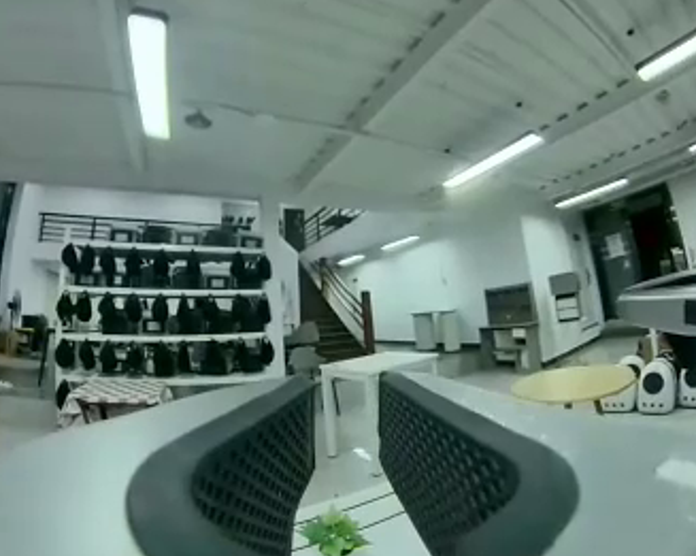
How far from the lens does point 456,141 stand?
10.874 ft

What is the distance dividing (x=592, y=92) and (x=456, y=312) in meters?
4.122

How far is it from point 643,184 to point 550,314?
9.677 ft

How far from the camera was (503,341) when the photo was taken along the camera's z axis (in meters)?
4.854

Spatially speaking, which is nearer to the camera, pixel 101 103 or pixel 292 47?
pixel 292 47

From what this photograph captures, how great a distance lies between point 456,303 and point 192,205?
616.9 cm

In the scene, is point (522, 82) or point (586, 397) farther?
point (522, 82)

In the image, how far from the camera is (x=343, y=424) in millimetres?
3350

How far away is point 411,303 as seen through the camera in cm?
619.7

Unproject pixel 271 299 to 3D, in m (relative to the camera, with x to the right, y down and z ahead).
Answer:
(-0.843, 0.247, 3.547)

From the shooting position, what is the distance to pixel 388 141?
3.166 m

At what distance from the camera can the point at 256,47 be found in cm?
176.0

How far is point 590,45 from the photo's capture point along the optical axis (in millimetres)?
1731

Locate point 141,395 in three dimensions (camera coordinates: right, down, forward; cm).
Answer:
(-144.2, 87.8, 206.4)

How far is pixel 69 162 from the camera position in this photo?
2804 millimetres

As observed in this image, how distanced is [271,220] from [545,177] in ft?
14.087

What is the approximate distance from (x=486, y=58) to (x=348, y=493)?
3.261 metres

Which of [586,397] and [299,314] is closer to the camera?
[586,397]

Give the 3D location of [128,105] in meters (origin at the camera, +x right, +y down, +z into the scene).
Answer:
(-1.686, -1.242, 1.927)

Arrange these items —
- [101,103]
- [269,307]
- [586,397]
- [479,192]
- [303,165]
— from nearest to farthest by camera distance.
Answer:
[586,397]
[101,103]
[269,307]
[303,165]
[479,192]

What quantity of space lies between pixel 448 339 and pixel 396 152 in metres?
3.536

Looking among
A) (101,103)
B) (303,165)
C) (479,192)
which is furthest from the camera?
(479,192)

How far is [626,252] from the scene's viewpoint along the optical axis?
5.016m
